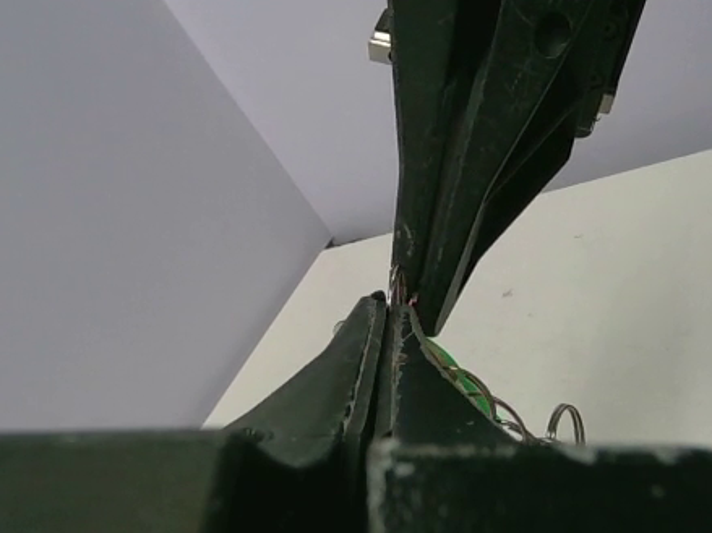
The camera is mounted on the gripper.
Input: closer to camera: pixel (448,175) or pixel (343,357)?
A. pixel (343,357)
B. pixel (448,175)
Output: A
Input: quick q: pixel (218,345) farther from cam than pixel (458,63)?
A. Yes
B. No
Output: A
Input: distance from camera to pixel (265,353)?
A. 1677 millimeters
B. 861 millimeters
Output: B
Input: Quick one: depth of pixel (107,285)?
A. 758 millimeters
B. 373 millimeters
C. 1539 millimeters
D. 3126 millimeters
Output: A
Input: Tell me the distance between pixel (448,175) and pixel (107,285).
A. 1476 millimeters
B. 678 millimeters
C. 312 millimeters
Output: B
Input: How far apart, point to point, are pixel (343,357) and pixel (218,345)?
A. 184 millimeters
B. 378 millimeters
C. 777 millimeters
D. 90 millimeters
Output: C
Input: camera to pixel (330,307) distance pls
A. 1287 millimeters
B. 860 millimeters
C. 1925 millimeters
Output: B
